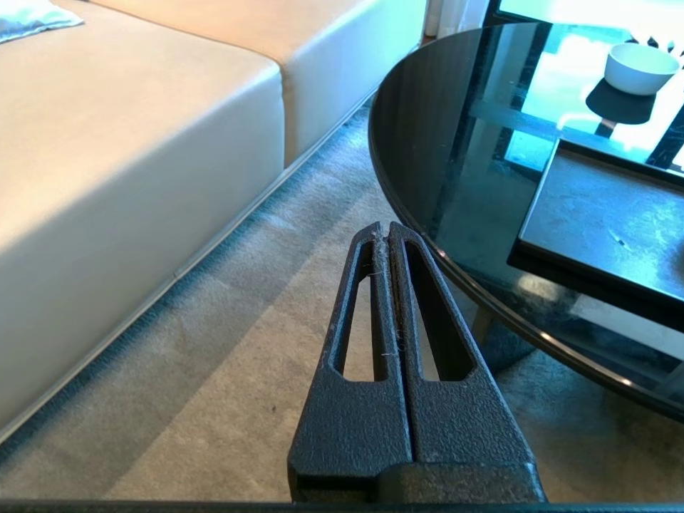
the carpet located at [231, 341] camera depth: 96.4 centimeters.
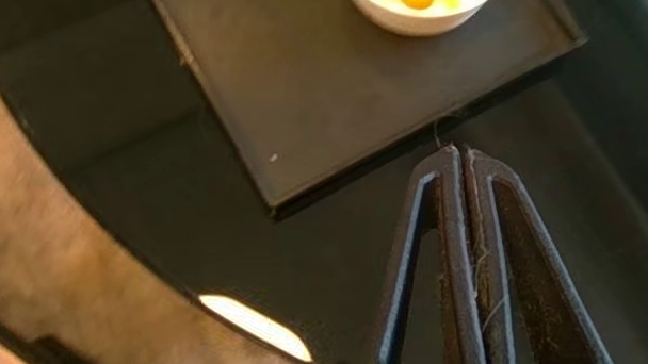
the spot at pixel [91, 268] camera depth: 86.5 centimeters.
